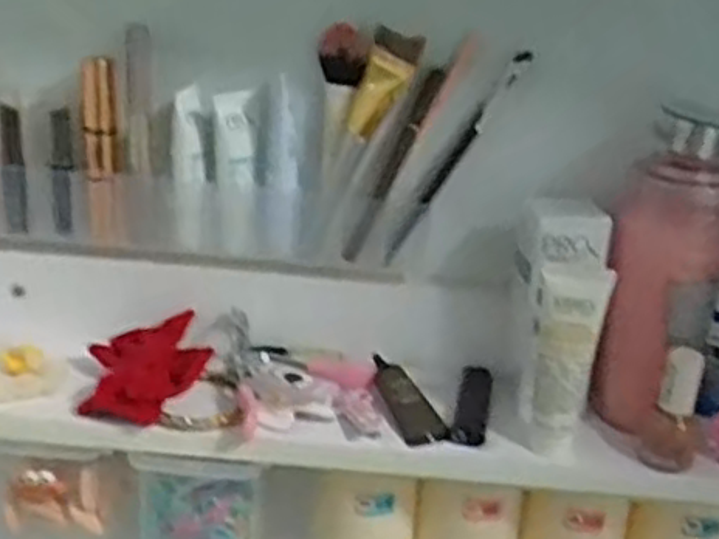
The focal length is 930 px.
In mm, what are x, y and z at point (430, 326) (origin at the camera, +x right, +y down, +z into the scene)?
(45, 36, 596)

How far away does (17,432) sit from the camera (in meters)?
0.523

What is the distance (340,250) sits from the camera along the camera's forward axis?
0.574 metres

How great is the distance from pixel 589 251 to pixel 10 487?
36.2 cm

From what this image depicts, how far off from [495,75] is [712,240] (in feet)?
0.508

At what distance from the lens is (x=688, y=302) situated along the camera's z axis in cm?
51.5

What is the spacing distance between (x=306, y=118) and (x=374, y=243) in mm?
87

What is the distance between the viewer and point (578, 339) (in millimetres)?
496

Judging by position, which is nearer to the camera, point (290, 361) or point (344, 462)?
point (344, 462)

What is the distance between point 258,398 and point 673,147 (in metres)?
0.270

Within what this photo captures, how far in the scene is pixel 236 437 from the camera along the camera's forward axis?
0.516 meters

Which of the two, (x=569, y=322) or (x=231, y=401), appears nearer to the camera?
(x=569, y=322)

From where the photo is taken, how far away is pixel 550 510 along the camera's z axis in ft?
1.853

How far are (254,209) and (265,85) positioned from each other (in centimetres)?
7.4

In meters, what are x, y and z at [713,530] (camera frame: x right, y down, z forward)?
(0.214, 0.158, 0.559)

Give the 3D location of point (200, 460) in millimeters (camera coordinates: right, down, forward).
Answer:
(-89, 107, 526)

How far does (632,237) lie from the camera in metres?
0.523

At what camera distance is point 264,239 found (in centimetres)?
57.4

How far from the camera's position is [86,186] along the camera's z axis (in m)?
0.565

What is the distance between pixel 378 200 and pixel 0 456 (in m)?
0.262

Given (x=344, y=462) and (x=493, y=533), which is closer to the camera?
(x=344, y=462)
